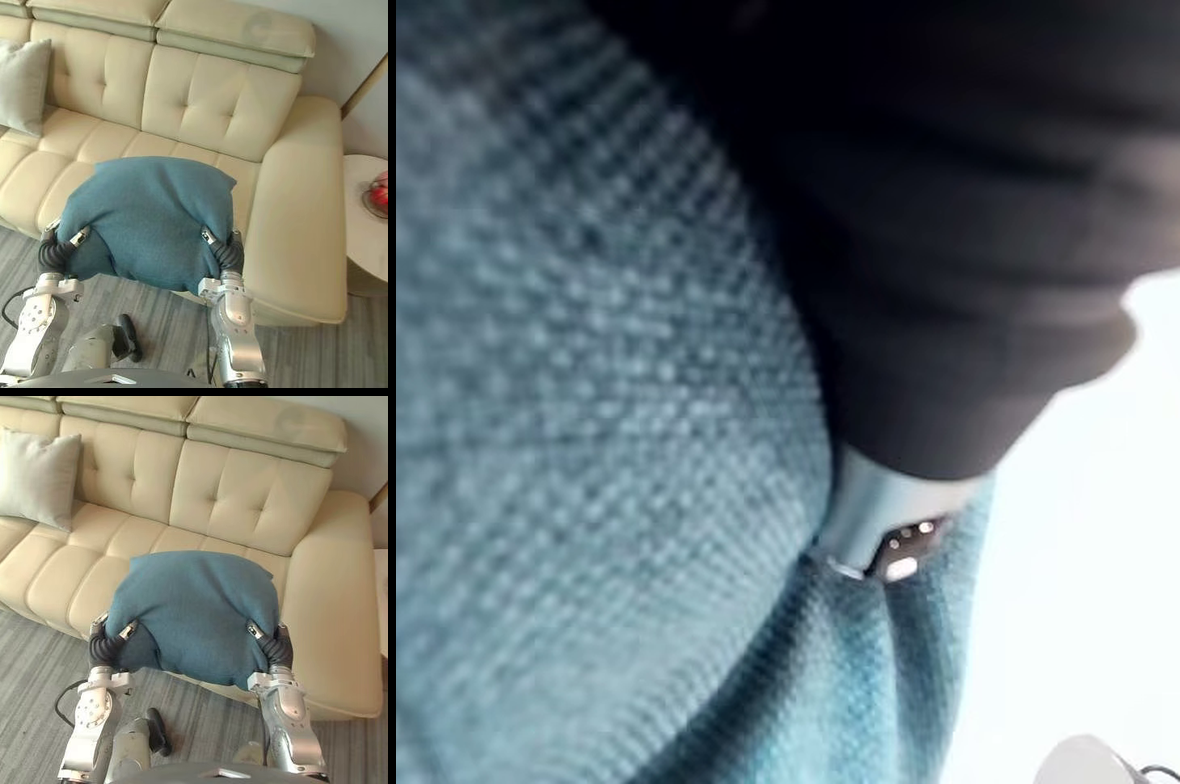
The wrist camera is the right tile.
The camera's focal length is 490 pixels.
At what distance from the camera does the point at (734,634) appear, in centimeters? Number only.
6.1
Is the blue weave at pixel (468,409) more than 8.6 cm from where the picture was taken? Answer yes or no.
No.
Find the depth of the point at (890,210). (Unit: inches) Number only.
1.8
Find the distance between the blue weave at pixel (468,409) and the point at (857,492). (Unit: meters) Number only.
0.044
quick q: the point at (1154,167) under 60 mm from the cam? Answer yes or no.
Yes.
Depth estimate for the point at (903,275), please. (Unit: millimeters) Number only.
49
